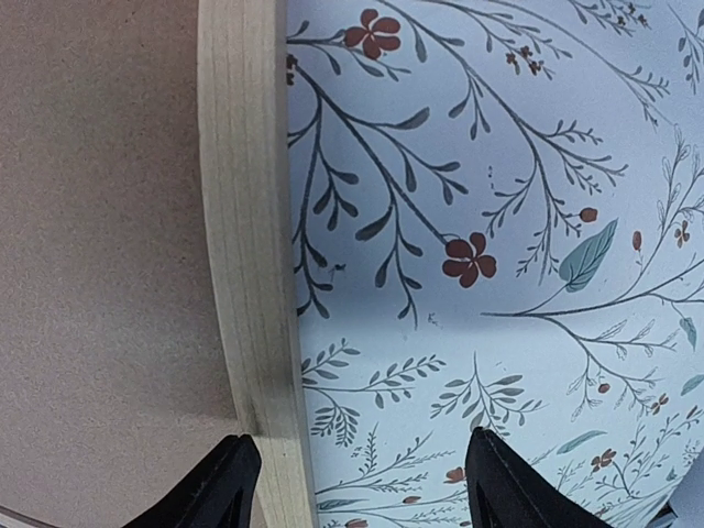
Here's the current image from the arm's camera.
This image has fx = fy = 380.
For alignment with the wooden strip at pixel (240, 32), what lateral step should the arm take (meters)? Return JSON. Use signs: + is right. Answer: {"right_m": -0.028}
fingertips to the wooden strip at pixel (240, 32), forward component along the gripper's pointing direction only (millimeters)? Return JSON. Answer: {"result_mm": 28}
